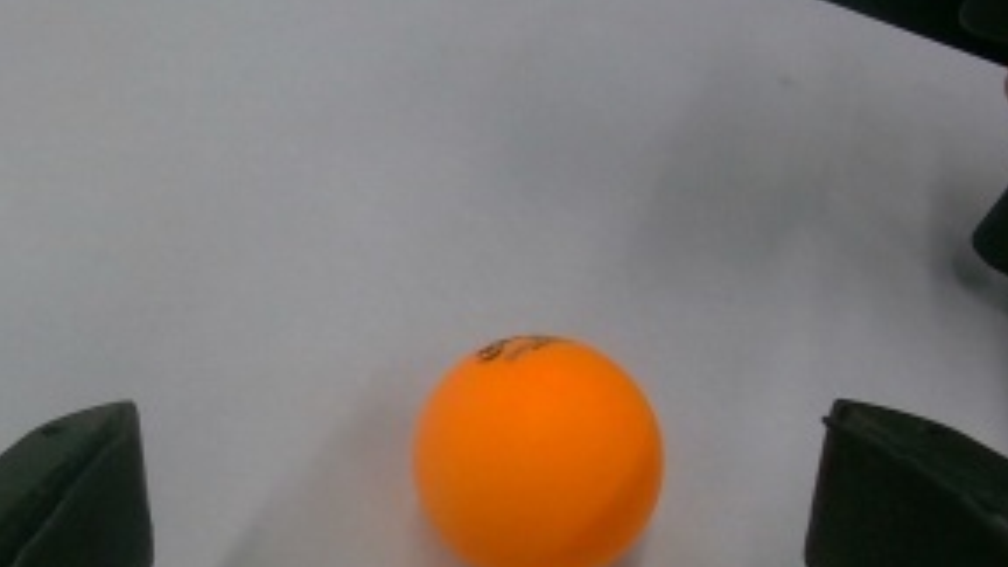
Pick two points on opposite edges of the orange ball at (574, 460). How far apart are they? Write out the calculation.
Actual size ~ 3.8 cm
Edge pixels: (414, 460), (663, 460)
Size in the image = 663 - 414 = 249 px
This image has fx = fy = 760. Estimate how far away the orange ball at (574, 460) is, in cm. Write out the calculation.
Depth = focal length * actual size / size in the image = 760 * 3.8 / 249 = 11.6 cm
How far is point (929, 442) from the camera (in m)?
0.081
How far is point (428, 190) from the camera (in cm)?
20.1
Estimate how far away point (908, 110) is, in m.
0.281
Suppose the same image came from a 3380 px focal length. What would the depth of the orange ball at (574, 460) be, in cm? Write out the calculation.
Depth = focal length * actual size / size in the image = 3380 * 3.8 / 249 = 51.6 cm
